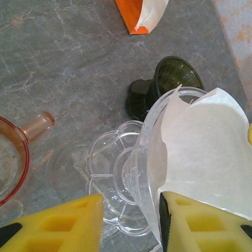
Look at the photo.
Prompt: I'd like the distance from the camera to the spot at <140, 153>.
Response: around 103 millimetres

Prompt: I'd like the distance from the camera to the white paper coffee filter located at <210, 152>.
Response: around 146 millimetres

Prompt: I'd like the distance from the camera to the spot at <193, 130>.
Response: around 137 millimetres

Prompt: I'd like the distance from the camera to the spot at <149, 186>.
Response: around 97 millimetres

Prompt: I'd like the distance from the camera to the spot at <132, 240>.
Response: around 288 millimetres

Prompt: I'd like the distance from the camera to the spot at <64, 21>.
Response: around 308 millimetres

